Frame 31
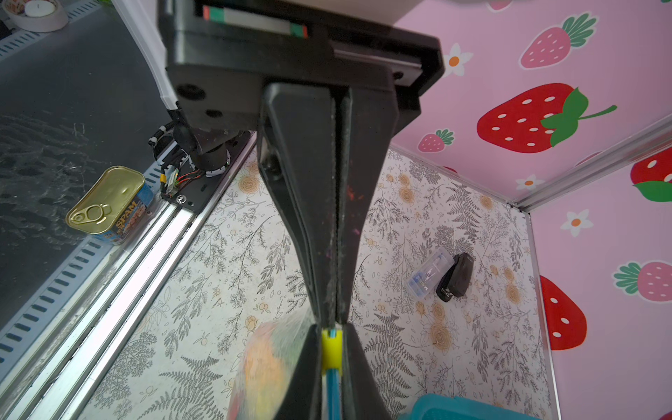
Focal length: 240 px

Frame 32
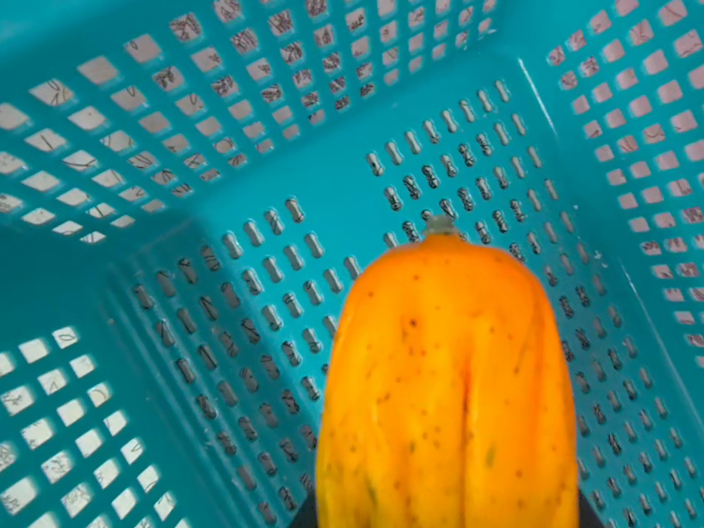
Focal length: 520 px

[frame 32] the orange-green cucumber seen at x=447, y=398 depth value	7.3cm.
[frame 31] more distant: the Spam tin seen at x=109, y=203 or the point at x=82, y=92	The point at x=82, y=92.
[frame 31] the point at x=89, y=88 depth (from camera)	45.8cm.
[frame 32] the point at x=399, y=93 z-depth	20.8cm.
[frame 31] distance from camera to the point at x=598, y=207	52.6cm.
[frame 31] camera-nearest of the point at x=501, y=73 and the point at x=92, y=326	The point at x=92, y=326.
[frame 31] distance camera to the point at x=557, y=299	53.3cm.
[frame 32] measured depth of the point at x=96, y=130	14.5cm.
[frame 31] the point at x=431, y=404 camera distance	28.9cm.
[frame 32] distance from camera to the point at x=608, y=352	22.2cm.
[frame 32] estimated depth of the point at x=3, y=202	15.8cm.
